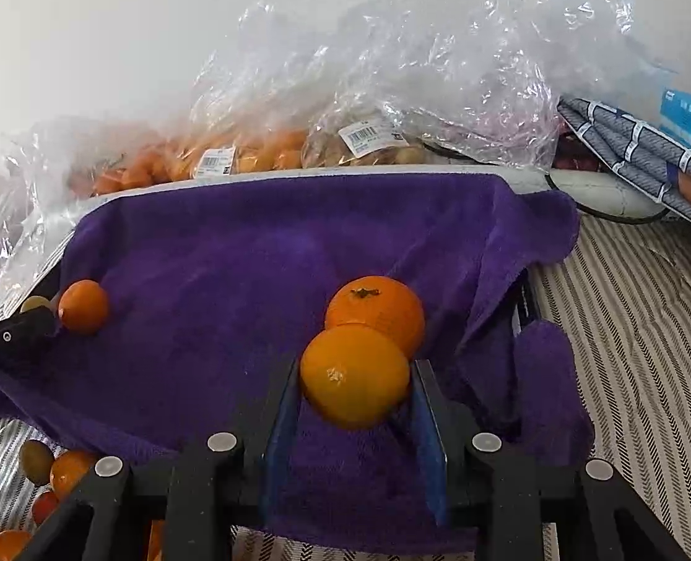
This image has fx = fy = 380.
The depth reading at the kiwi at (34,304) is 0.17 m.
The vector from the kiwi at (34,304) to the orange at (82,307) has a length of 0.04 m.
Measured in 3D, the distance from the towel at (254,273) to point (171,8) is 0.37 m.
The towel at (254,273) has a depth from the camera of 0.24 m.
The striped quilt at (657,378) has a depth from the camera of 0.14 m.
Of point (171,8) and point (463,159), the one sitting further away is point (171,8).
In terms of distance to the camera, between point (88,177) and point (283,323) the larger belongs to point (88,177).
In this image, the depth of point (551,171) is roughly 0.24 m.
